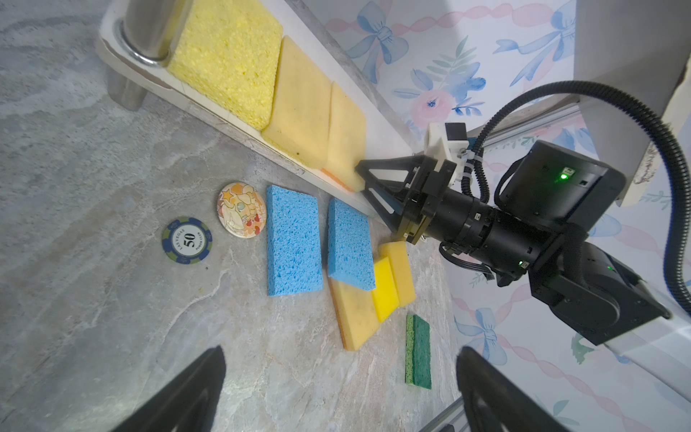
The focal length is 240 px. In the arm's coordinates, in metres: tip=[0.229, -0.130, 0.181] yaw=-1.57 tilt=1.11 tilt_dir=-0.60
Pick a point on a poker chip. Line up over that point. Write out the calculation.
Poker chip: at (185, 239)
Where the gripper would land: (179, 343)
Gap right in the picture ≈ -0.013 m (measured parallel to the ground, though from here the point appears right of the landing spot)
Gap up in the picture ≈ 0.080 m
Picture right, in the arm's axes = (cos(yaw), sin(yaw)) = (cos(-1.57), sin(-1.57)) = (0.001, -1.000)
Picture up, in the arm's axes = (-sin(yaw), cos(yaw)) = (1.000, 0.001)
Move = gap right × picture right + gap up × picture up = -0.013 × (0.001, -1.000) + 0.080 × (1.000, 0.001) = (0.080, 0.013) m
Goal = tip + move = (0.229, -0.130) + (0.080, 0.013) = (0.309, -0.117) m
Length of the move = √(0.080² + 0.013²) = 0.081 m
Lined up already (within 0.02 m)? 0.081 ≥ 0.02, so no
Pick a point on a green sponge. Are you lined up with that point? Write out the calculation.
Green sponge: at (418, 371)
Where the gripper would land: (179, 343)
Gap right in the picture ≈ 0.403 m
Gap up in the picture ≈ -0.066 m
Picture right, in the arm's axes = (cos(yaw), sin(yaw)) = (cos(-1.57), sin(-1.57)) = (0.001, -1.000)
Picture up, in the arm's axes = (-sin(yaw), cos(yaw)) = (1.000, 0.001)
Move = gap right × picture right + gap up × picture up = 0.403 × (0.001, -1.000) + (-0.066) × (1.000, 0.001) = (-0.066, -0.403) m
Goal = tip + move = (0.229, -0.130) + (-0.066, -0.403) = (0.163, -0.533) m
Length of the move = √((-0.066)² + (-0.403)²) = 0.408 m
Lined up (within 0.02 m)? 0.408 ≥ 0.02, so no
